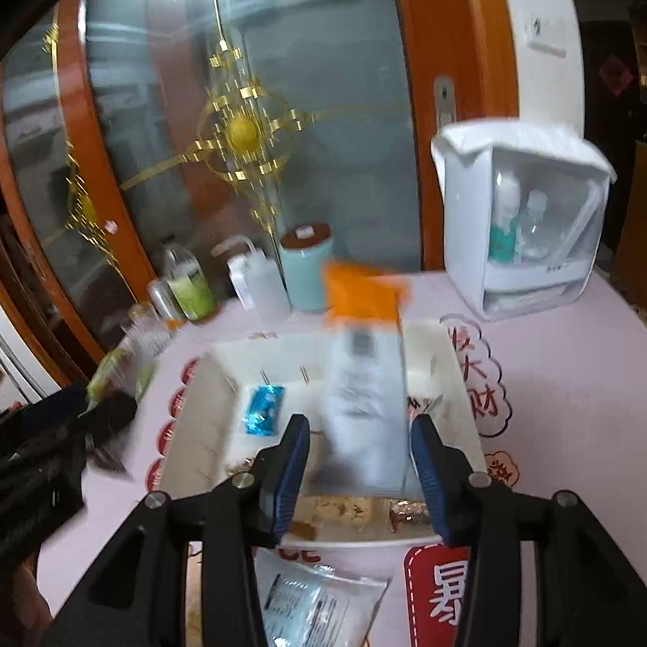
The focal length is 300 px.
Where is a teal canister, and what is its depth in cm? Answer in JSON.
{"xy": [307, 246], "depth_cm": 45.2}
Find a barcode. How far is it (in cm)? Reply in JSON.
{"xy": [363, 342], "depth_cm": 12.6}
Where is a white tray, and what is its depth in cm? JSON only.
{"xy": [210, 441], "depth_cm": 33.6}
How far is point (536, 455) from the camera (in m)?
0.29
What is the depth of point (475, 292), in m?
0.42
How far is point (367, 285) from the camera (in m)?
0.14
